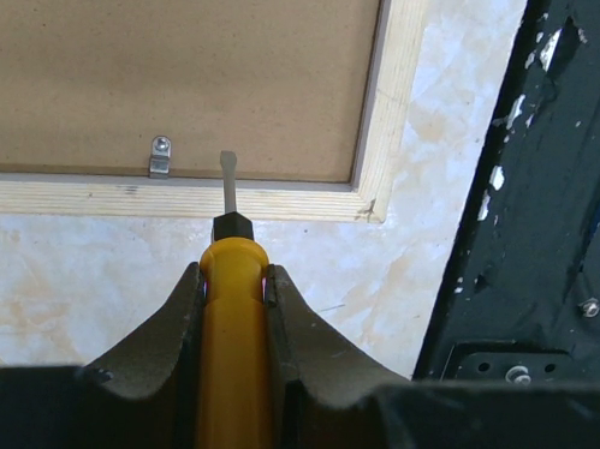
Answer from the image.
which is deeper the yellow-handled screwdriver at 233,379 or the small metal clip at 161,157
The small metal clip is further away.
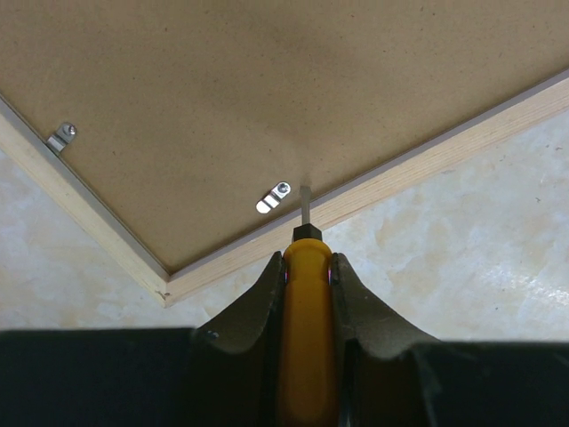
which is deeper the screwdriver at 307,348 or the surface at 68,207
The surface at 68,207 is further away.
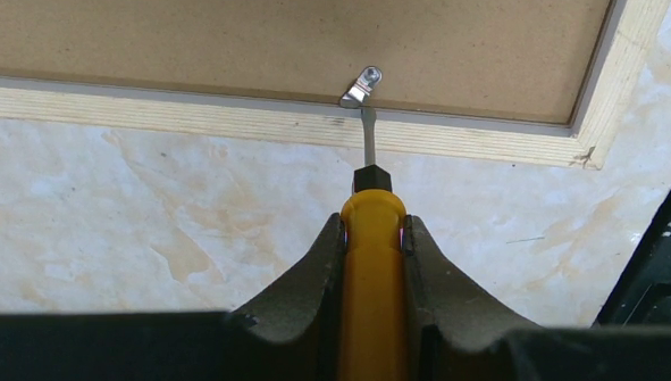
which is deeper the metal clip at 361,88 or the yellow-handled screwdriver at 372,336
The metal clip is further away.
